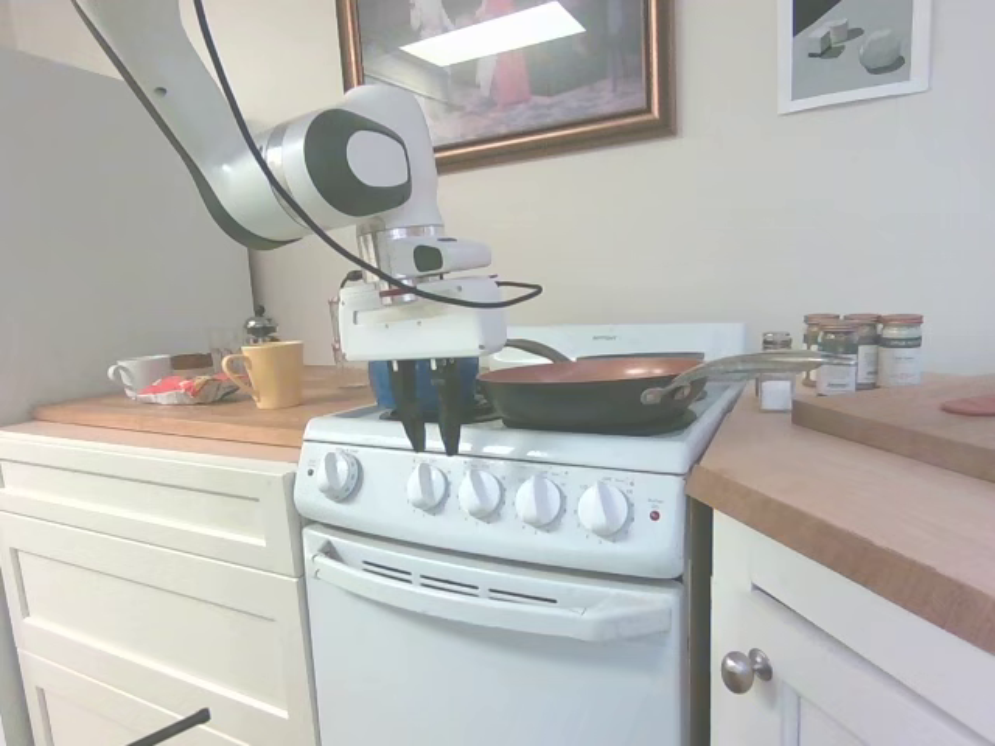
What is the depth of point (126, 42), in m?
0.449
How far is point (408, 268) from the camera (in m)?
0.563
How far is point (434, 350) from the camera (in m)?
0.589
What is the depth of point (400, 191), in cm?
52.6
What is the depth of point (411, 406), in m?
0.638
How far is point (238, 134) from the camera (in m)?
0.539
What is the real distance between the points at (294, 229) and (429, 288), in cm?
12.7
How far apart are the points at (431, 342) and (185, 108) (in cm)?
27.9
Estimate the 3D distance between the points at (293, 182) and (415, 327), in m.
0.174
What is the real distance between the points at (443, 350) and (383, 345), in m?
0.080
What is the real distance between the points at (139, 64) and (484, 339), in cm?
34.0
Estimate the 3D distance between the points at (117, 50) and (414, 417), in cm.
39.2
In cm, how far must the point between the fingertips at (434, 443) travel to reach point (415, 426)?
2.7
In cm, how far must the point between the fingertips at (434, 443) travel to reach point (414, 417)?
3.5
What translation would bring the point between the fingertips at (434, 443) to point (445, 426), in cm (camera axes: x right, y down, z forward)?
1.4, -2.0, -2.8
